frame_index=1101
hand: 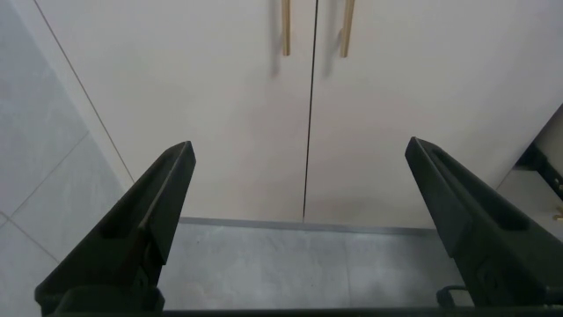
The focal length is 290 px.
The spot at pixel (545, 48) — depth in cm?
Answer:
39.3
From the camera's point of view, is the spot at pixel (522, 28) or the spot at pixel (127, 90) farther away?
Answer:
spot at pixel (127, 90)
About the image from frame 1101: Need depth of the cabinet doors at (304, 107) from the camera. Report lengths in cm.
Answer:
47.9
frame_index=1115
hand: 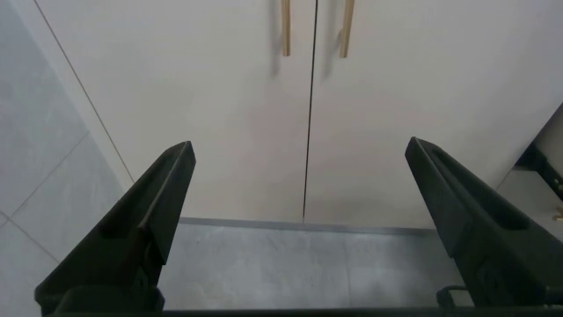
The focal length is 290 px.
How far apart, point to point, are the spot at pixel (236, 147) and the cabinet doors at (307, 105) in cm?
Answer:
16.2
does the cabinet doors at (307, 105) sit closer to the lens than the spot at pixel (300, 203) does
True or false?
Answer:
True
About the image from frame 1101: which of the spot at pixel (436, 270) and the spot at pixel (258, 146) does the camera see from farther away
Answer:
spot at pixel (436, 270)
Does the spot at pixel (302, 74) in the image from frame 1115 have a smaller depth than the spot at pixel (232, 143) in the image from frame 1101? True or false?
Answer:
True
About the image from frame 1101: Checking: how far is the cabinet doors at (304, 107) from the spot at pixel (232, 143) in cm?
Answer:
15.6
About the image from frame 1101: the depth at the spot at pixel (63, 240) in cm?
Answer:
49.6
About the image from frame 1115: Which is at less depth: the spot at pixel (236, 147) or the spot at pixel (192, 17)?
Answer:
spot at pixel (192, 17)
